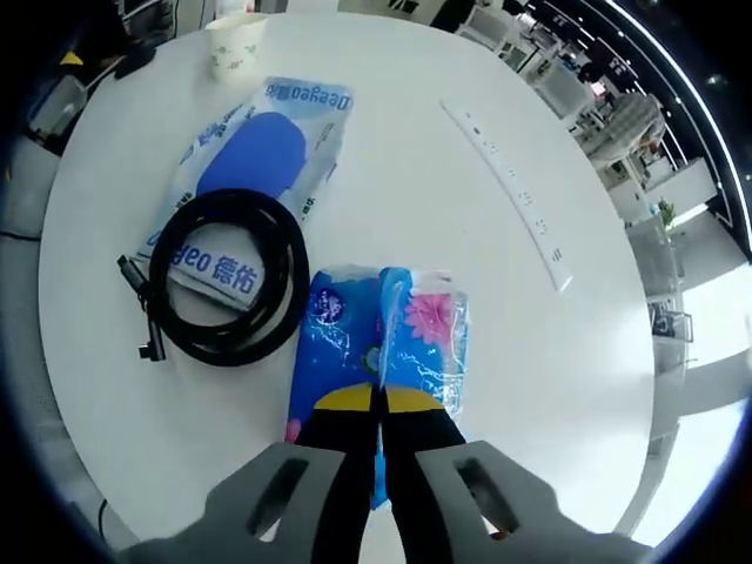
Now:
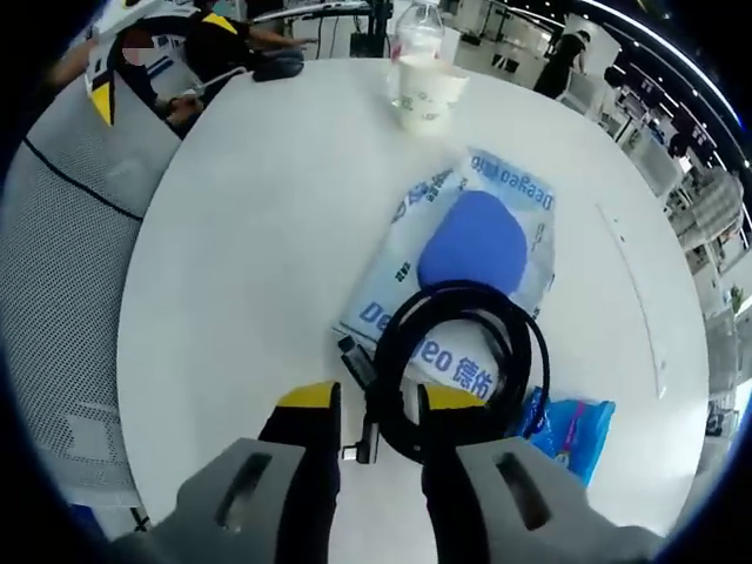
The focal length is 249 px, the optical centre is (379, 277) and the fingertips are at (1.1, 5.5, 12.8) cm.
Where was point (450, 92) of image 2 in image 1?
[248, 38]
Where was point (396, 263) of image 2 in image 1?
[178, 195]
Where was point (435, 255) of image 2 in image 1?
[209, 179]
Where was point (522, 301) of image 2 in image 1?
[293, 196]
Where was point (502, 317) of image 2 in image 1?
[250, 213]
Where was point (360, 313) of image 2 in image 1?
[147, 240]
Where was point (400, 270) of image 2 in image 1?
[180, 200]
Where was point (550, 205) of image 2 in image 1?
[346, 105]
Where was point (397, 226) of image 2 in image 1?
[184, 165]
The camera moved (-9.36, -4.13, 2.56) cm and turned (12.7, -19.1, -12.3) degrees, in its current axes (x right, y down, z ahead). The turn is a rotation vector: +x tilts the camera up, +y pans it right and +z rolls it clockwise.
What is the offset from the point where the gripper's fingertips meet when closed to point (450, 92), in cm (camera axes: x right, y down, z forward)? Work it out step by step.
Same point in image 1: (248, 38)
Lens distortion: too large to triangulate
Depth by eye ~ 18.6 cm
Right of the camera ~ 6.9 cm
Down from the camera ~ -18.0 cm
Offset = (right, down, depth) - fingertips = (6.9, -18.0, 18.6) - (1.1, 5.5, 12.8) = (5.8, -23.5, 5.8) cm
If I closed now, would that point be between the fingertips? no
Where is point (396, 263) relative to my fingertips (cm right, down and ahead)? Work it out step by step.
Same point in image 1: (178, 195)
Lens distortion: too large to triangulate
Depth by eye ~ 15.8 cm
Right of the camera = (x - centre x) * depth / focal length = (396 - 379) * 15.8 / 249 = 1.1 cm
Down from the camera = (y - centre y) * depth / focal length = (263 - 277) * 15.8 / 249 = -0.9 cm
Offset = (right, down, depth) - fingertips = (1.1, -0.9, 15.8) - (1.1, 5.5, 12.8) = (0.0, -6.4, 3.0) cm
If I closed now, would that point be between the fingertips? no
